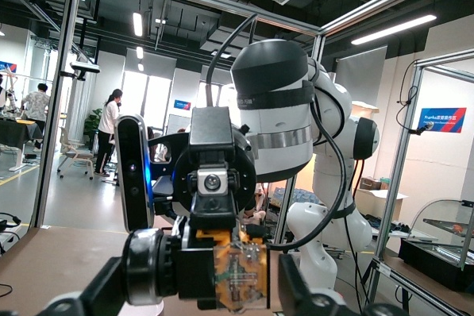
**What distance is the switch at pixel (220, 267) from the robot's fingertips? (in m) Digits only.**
0.024

